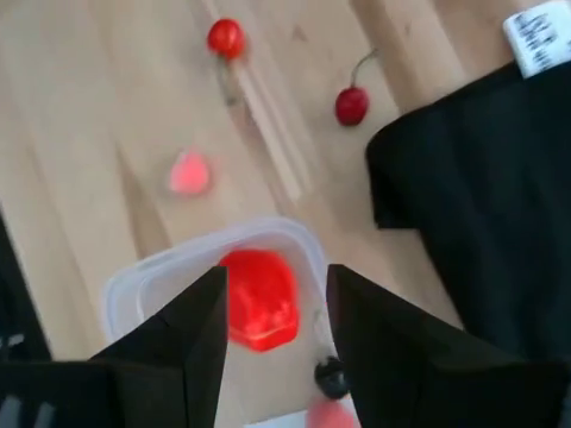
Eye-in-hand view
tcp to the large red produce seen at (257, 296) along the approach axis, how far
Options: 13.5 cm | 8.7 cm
8.7 cm
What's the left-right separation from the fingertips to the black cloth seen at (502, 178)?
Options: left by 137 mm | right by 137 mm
right by 137 mm
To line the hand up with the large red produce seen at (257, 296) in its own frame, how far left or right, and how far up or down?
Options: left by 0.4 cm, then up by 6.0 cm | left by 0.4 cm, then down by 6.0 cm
left by 0.4 cm, then down by 6.0 cm
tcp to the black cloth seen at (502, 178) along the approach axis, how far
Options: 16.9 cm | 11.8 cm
11.8 cm
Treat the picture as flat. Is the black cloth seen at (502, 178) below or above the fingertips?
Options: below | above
above
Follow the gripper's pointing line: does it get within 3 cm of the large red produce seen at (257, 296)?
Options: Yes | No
No
